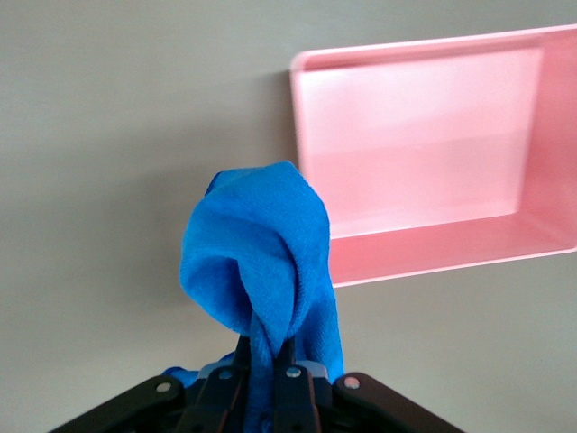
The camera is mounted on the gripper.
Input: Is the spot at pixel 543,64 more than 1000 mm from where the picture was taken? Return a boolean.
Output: False
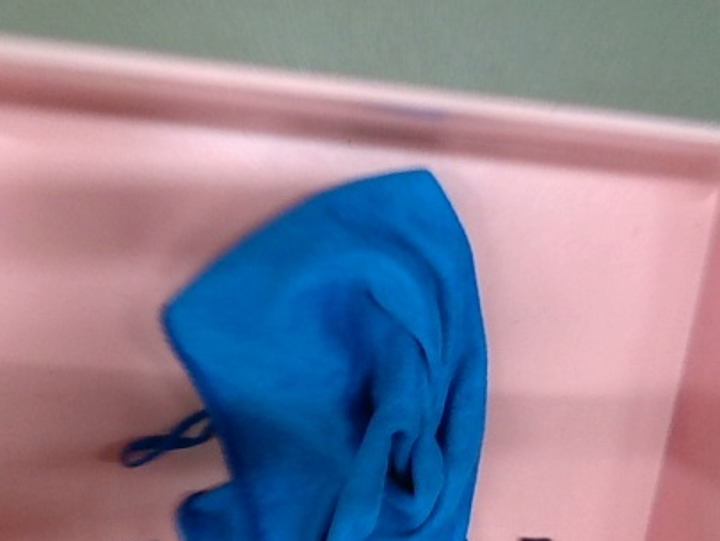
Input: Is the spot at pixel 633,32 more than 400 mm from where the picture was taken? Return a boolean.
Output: False
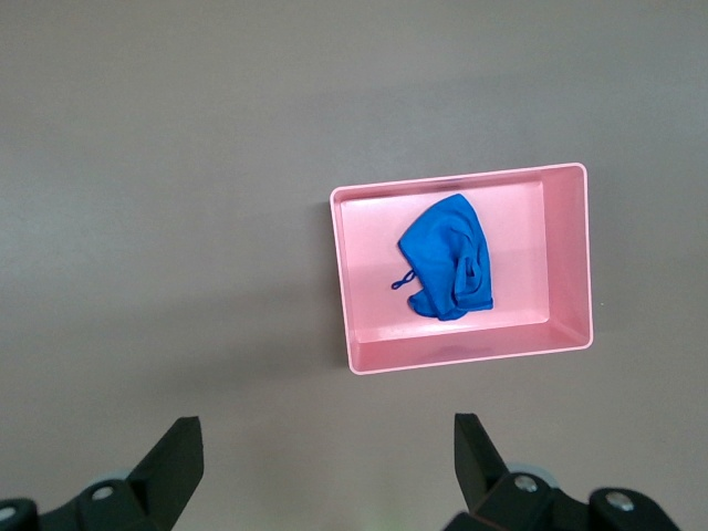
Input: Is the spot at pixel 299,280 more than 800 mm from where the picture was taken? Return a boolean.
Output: False
